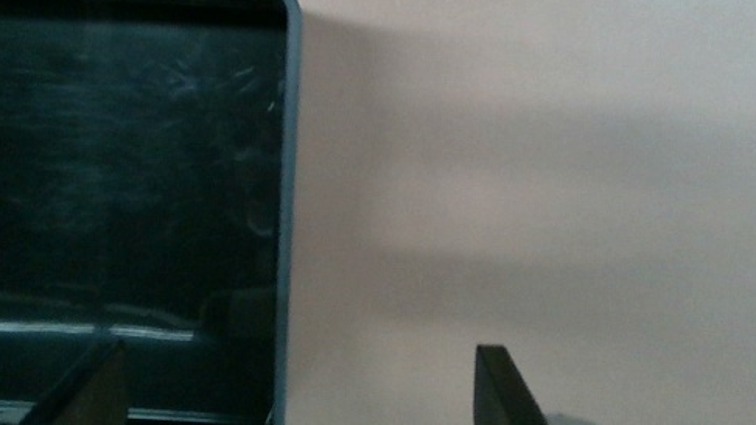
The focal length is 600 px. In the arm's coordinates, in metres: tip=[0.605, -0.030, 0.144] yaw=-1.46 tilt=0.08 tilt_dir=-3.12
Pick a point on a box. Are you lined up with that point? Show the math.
Box: at (70, 131)
Where the gripper would land: (324, 203)
Error right in the picture ~ -0.126 m
Error up in the picture ~ 0.038 m
Picture right, in the arm's axes = (cos(yaw), sin(yaw)) = (cos(-1.46), sin(-1.46)) = (0.111, -0.994)
Picture up, in the arm's axes = (-sin(yaw), cos(yaw)) = (0.994, 0.111)
Move = error right * picture right + error up * picture up = -0.126 * (0.111, -0.994) + 0.038 * (0.994, 0.111) = (0.024, 0.129) m
Goal = tip + move = (0.605, -0.030) + (0.024, 0.129) = (0.629, 0.099) m
Distance to move = sqrt(0.024**2 + 0.129**2) = 0.131 m
Lined up (within 0.02 m)? 0.131 >= 0.02, so no
